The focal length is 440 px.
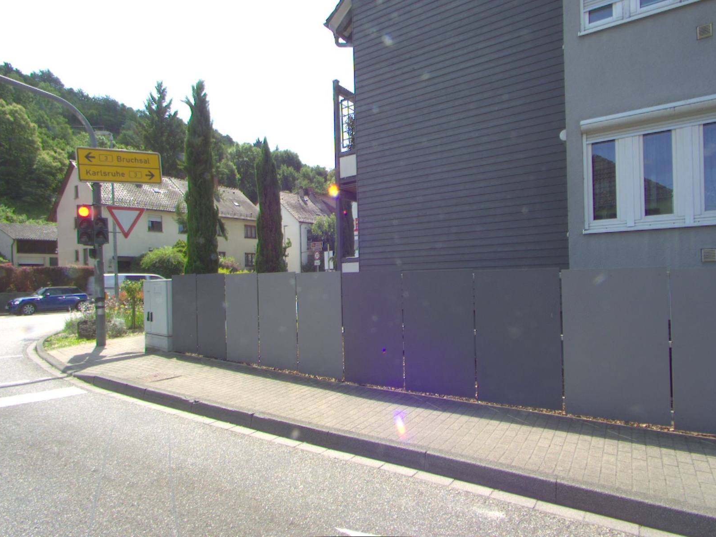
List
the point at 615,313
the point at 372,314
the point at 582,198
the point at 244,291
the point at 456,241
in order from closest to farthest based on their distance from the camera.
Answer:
1. the point at 615,313
2. the point at 372,314
3. the point at 582,198
4. the point at 244,291
5. the point at 456,241

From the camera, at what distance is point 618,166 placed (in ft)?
19.2

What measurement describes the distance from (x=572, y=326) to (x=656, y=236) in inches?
89.5

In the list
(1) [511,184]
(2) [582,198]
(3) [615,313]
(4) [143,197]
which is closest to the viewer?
(3) [615,313]

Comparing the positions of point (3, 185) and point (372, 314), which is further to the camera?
point (3, 185)

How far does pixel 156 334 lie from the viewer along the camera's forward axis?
893 centimetres

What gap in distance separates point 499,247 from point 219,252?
6.16m

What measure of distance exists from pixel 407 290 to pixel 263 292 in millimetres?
2570

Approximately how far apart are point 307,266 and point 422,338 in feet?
150

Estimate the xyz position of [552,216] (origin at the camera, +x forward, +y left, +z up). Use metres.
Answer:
(7.43, -3.29, 0.84)

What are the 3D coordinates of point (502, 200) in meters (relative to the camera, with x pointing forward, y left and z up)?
(7.91, -2.60, 1.18)

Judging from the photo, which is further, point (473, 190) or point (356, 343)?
point (473, 190)

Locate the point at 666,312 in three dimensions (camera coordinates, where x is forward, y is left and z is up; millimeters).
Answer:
(3964, -2805, -380)

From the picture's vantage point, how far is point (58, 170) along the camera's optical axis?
61.6m

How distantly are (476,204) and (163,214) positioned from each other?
35.7 m

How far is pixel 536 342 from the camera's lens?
455 cm

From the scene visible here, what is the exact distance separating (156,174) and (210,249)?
2529 millimetres

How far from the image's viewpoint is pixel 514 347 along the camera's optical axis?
4681 millimetres

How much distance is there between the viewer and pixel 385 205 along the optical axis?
9.27 m

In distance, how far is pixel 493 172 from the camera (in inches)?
315

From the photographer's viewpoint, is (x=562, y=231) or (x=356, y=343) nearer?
(x=356, y=343)

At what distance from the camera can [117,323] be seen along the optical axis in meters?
11.6

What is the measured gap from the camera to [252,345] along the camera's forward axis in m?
7.02
